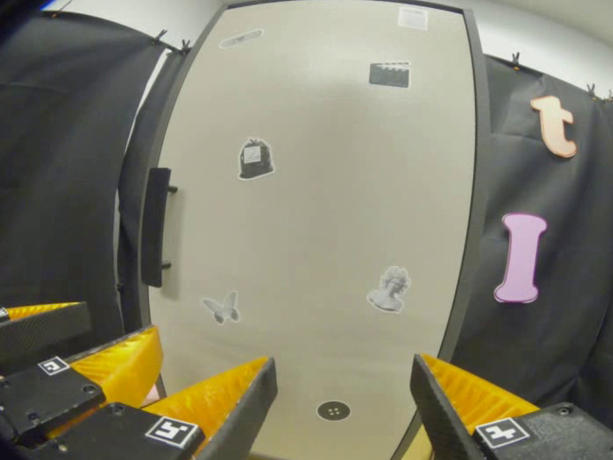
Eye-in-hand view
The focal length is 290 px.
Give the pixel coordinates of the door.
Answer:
[320, 217]
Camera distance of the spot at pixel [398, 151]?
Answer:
Looks like 28.5 cm.
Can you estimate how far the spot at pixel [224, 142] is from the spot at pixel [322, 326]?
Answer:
Around 27.7 cm, point to point.
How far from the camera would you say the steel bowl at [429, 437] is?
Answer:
I can't spot any steel bowl.
